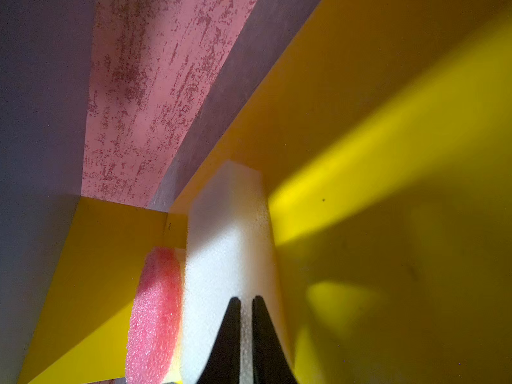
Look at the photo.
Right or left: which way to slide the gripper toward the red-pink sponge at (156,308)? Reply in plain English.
For alignment with the red-pink sponge at (156,308), the direction of travel is left.
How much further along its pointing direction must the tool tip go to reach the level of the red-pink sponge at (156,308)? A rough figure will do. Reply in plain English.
The approach depth from the fingertips to the red-pink sponge at (156,308) is about 4 centimeters.
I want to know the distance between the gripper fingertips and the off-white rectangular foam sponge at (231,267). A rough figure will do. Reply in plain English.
Straight-line range from the fingertips to the off-white rectangular foam sponge at (231,267): 2 centimeters.
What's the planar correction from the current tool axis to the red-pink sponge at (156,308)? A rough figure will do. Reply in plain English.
The sideways and vertical offset from the gripper's axis to the red-pink sponge at (156,308) is 6 centimeters to the left and 6 centimeters down.
